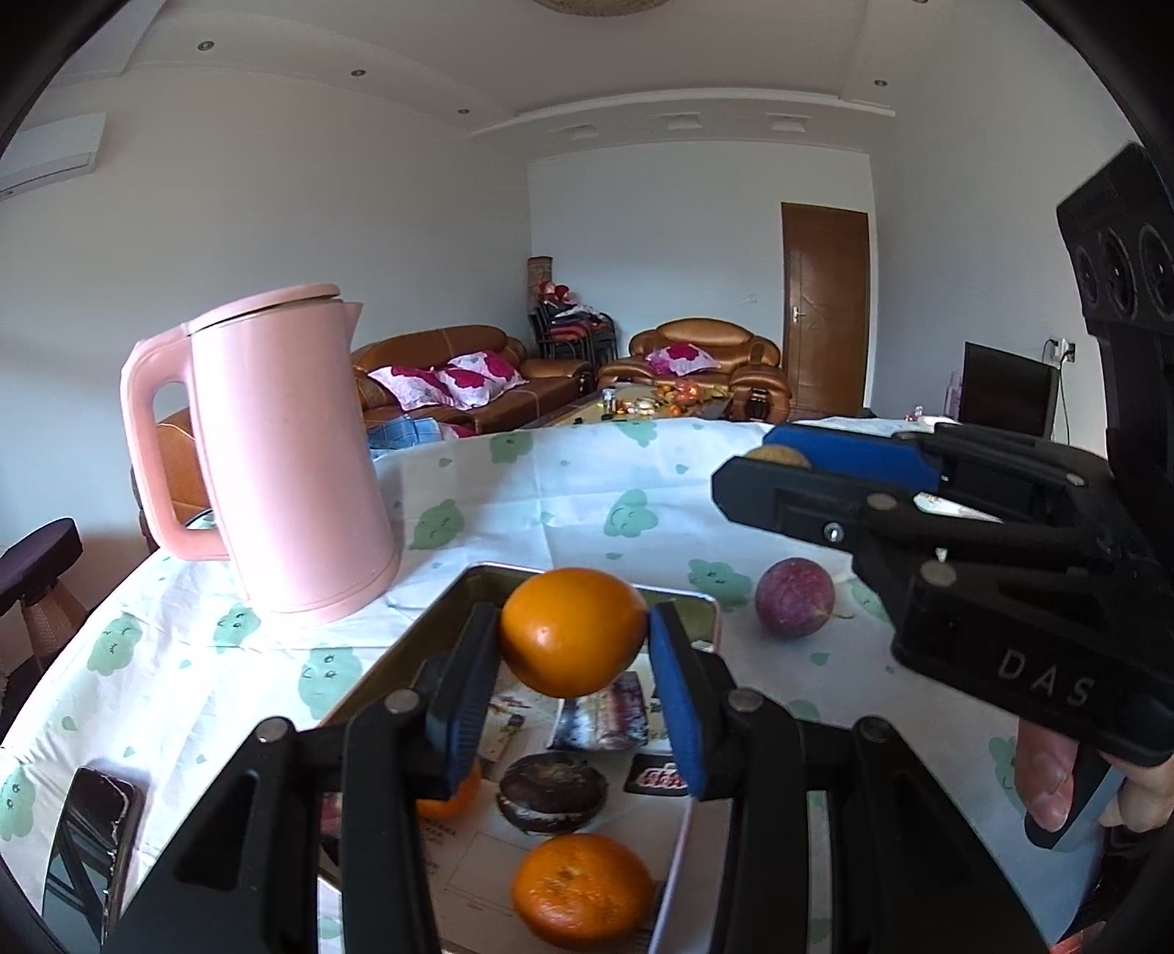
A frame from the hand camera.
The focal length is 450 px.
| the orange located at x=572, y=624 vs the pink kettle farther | pink kettle |
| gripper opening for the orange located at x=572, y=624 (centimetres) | 3.7 |
